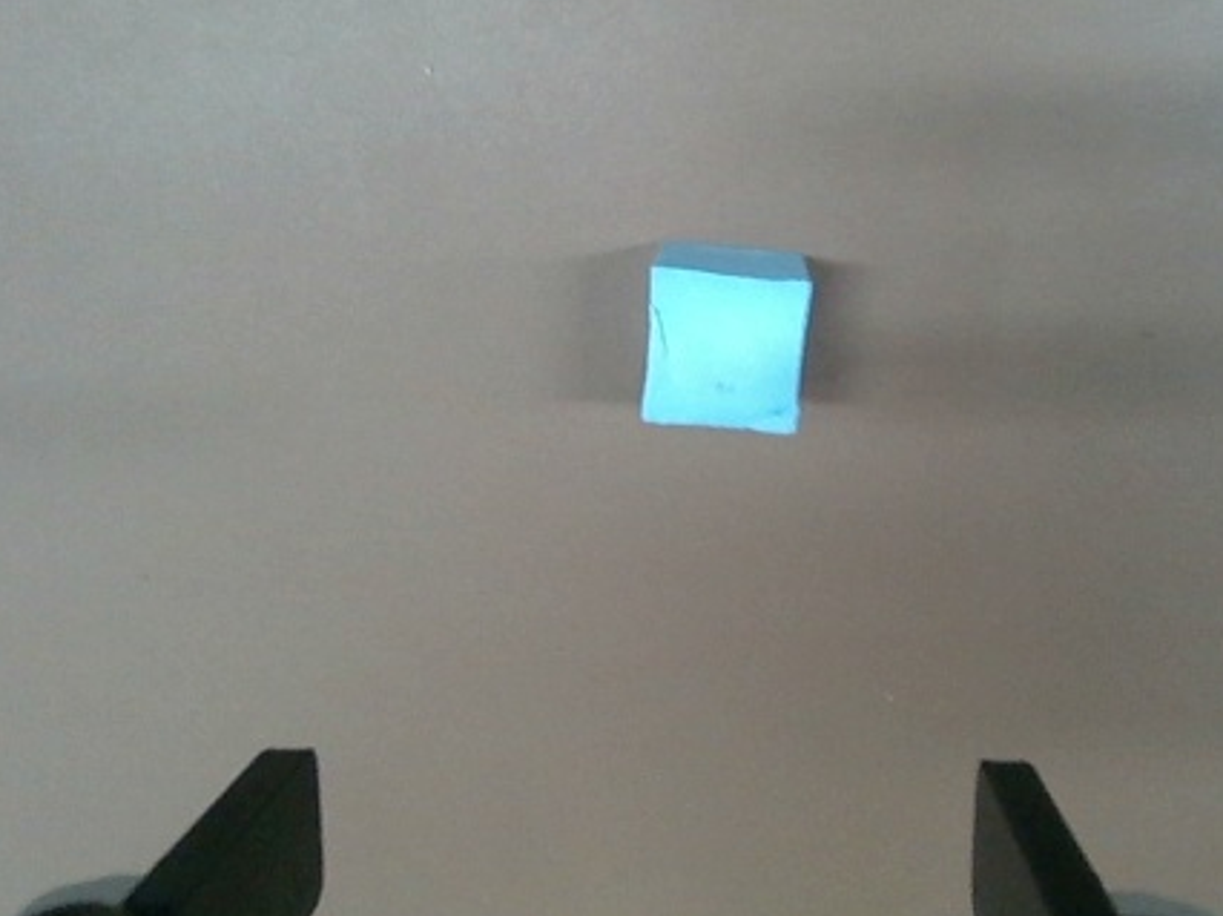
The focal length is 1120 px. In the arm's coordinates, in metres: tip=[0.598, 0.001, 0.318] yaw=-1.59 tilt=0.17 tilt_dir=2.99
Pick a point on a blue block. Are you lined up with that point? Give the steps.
Blue block: pixel (727, 340)
Spot straight below the gripper: (705, 386)
Gap right in the image ≈ 0.009 m
Gap up in the image ≈ 0.017 m
Image right, in the arm's axes = (cos(yaw), sin(yaw)) = (cos(-1.59), sin(-1.59)) = (-0.019, -1.000)
Image up, in the arm's axes = (-sin(yaw), cos(yaw)) = (1.000, -0.019)
Move = gap right * image right + gap up * image up = 0.009 * (-0.019, -1.000) + 0.017 * (1.000, -0.019) = (0.017, -0.009) m
New position = tip + move = (0.598, 0.001) + (0.017, -0.009) = (0.615, -0.008) m
Distance to move = sqrt(0.017^2 + (-0.009)^2) = 0.019 m
Lined up (within 0.02 m)? 0.019 < 0.02, so yes
